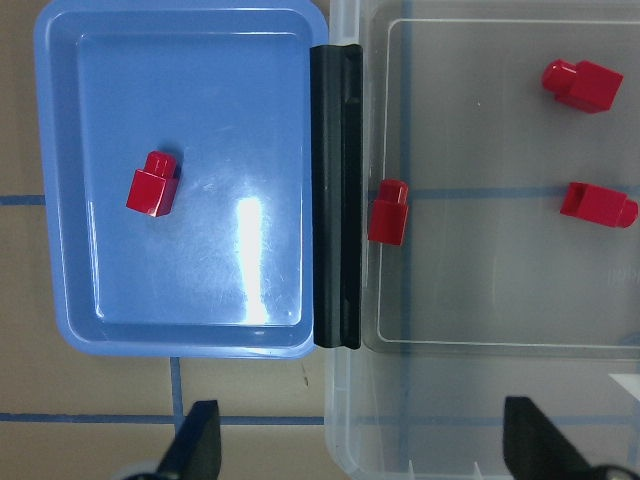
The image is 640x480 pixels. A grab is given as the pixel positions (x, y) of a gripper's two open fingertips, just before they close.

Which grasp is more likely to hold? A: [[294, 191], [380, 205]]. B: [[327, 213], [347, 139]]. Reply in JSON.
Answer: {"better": "A", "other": "too_narrow"}

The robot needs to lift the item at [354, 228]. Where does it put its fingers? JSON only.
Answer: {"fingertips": [[296, 202], [378, 200]]}

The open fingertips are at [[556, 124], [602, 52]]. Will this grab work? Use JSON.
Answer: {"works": true}

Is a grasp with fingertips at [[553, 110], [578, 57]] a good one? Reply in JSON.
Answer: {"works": true}

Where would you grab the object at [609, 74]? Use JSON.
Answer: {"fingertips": [[559, 114], [584, 57]]}

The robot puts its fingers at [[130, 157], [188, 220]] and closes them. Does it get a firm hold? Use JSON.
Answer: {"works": true}

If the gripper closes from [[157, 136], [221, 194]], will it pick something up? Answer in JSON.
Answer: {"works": false, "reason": "slips"}

